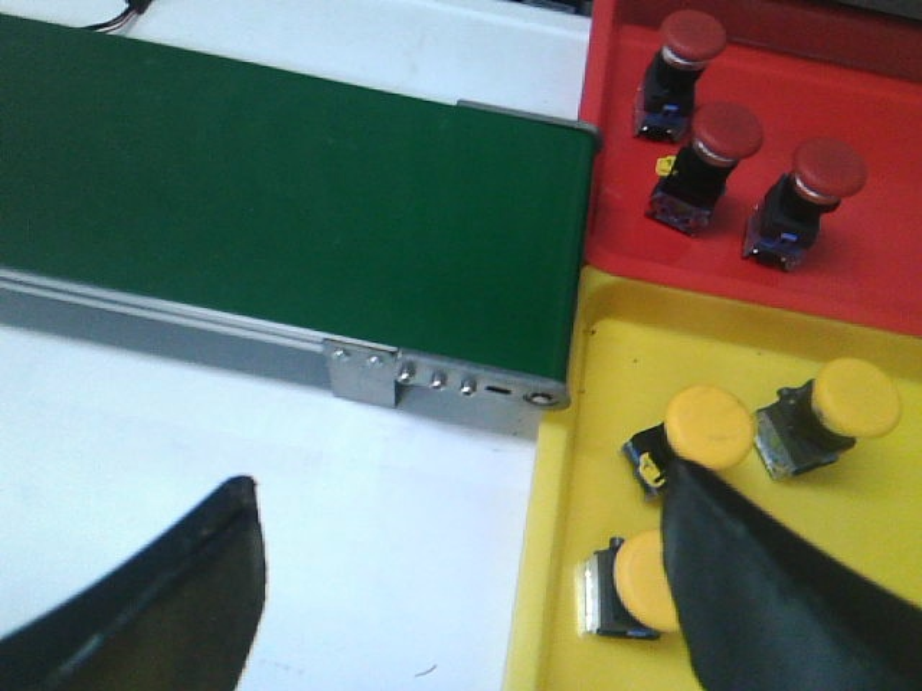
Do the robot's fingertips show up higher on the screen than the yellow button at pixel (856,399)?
No.
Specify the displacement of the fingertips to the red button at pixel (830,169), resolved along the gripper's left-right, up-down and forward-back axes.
18.9 cm to the right, 1.8 cm up, 28.0 cm forward.
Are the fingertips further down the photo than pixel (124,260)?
Yes.
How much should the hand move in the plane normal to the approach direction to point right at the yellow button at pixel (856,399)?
17.0 cm to the right, 6.7 cm down.
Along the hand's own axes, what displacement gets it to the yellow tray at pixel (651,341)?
10.6 cm to the right, 7.7 cm down, 27.7 cm forward.
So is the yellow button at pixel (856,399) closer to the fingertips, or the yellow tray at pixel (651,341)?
The yellow button.
